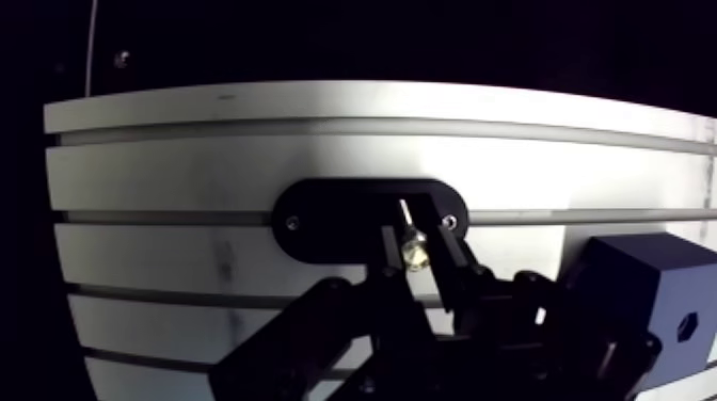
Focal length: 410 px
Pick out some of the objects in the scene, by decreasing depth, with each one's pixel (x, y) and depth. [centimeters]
black oval plate: [336, 221]; 20.8 cm
gray box: [663, 284]; 15.6 cm

